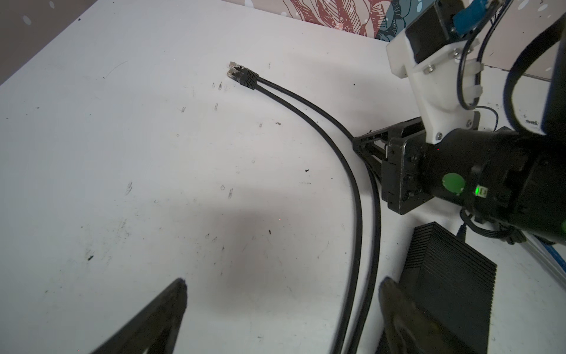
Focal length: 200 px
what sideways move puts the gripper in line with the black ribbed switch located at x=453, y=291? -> 153 millimeters to the right
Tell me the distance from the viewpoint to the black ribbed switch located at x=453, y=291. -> 175 millimeters
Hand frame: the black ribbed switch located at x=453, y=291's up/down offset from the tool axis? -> 78 millimeters down
